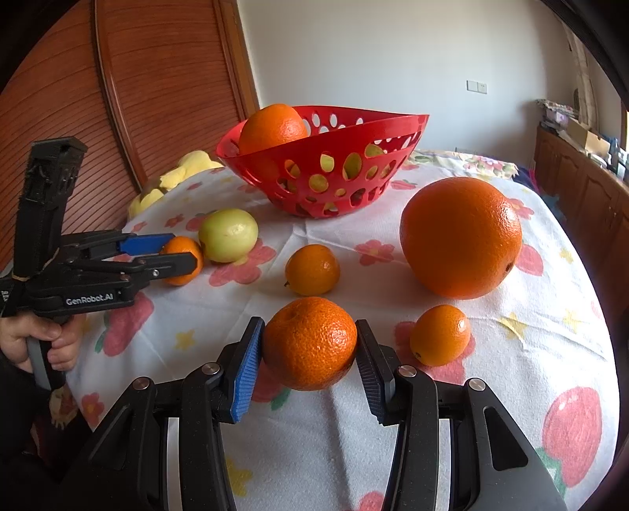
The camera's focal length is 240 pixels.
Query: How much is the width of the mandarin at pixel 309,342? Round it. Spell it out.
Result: Four centimetres.
